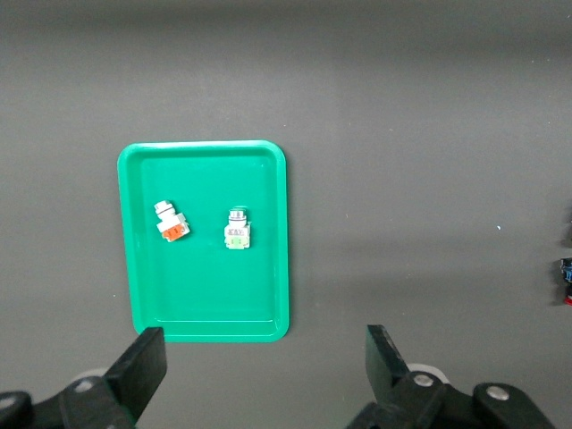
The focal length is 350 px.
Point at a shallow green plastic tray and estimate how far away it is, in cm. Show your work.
Position in the image: (195, 288)
Endpoints: (201, 142), (206, 341)
Span in the image = sqrt((206 - 201)^2 + (341 - 142)^2) = 199 px
Actual span: about 33.1 cm
Distance from the camera = focal length * actual span / span in the image = 350 * 33.1 / 199 = 58.2 cm
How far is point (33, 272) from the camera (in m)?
0.603
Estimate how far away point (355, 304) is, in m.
0.592
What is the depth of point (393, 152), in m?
0.546
